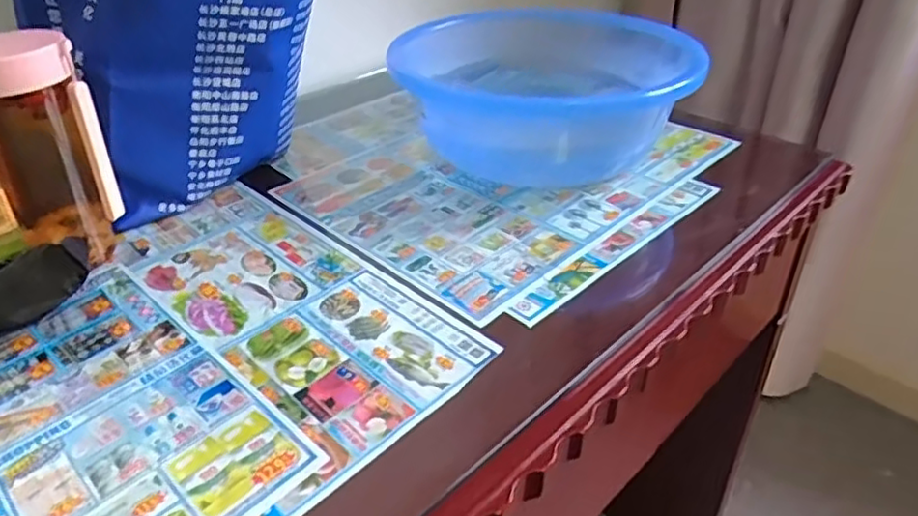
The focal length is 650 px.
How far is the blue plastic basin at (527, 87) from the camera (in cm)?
68.1
